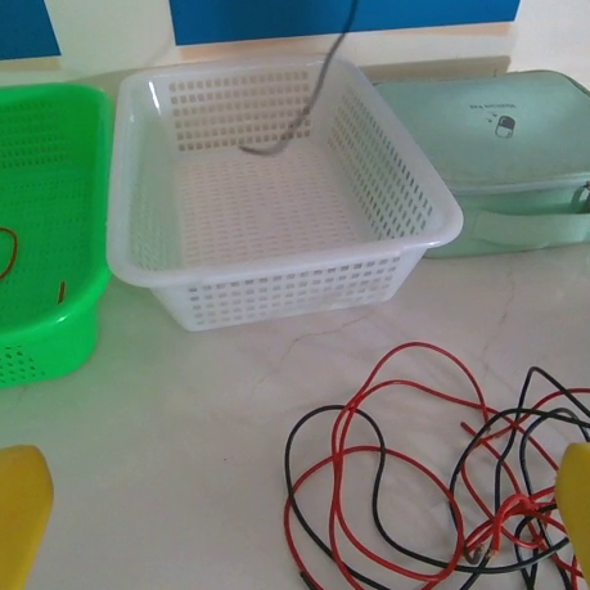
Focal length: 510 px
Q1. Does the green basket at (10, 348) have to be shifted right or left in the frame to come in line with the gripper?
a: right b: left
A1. a

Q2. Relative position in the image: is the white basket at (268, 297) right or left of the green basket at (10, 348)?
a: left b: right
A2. b

